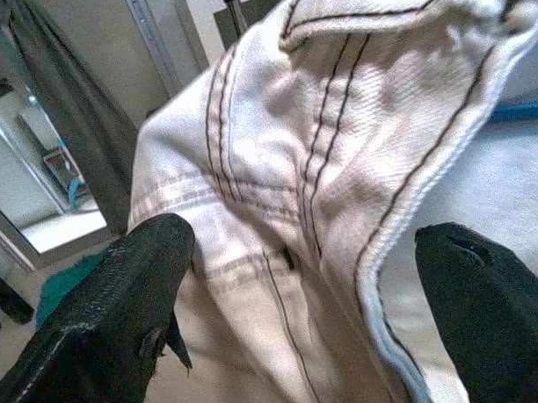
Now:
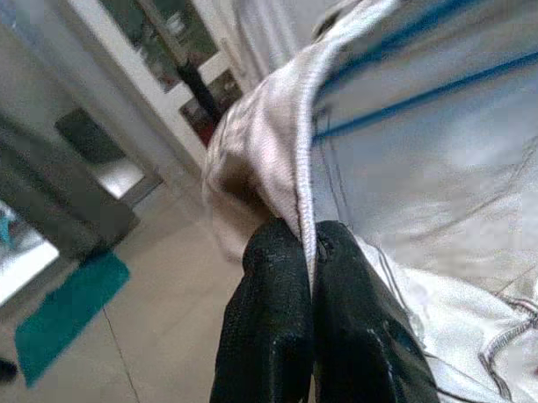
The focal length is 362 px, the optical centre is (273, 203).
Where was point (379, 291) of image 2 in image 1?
on the gripper
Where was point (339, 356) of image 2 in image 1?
on the gripper
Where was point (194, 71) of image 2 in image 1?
hidden
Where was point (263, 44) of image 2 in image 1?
hidden
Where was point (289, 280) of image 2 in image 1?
on the gripper
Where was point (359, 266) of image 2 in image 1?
on the gripper
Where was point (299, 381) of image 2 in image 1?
on the gripper
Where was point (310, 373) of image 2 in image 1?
on the gripper
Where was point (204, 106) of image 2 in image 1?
hidden
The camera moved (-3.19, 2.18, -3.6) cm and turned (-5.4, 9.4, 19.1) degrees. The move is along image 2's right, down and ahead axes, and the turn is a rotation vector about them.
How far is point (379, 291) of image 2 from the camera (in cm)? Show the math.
In image 1: it moves with the camera, so can't triangulate
Depth: about 6.6 cm
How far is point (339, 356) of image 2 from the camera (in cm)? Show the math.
In image 1: it moves with the camera, so can't triangulate
Depth: about 6.2 cm
